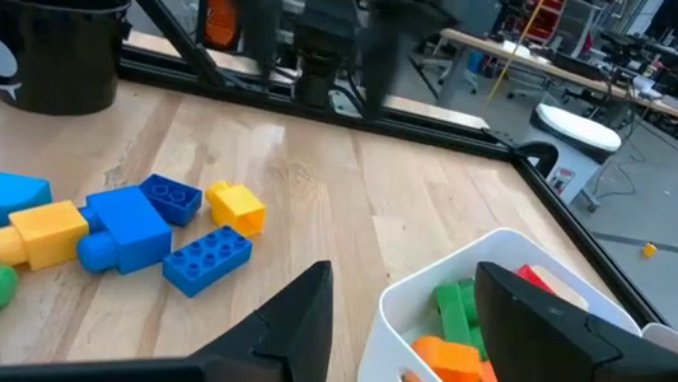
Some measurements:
### Pick the green brick at column 447, row 293 as your reference: is the blue brick at column 197, row 264 to the left or to the right in the frame?
A: right
B: left
B

### Getting the white tray at column 407, row 321 to the blue brick at column 197, row 264 means moving it which way on screen, right or left?
A: left
B: right
A

### Is the blue brick at column 197, row 264 too wide for a parallel gripper with a 60 mm stroke?
A: Yes
B: No
B

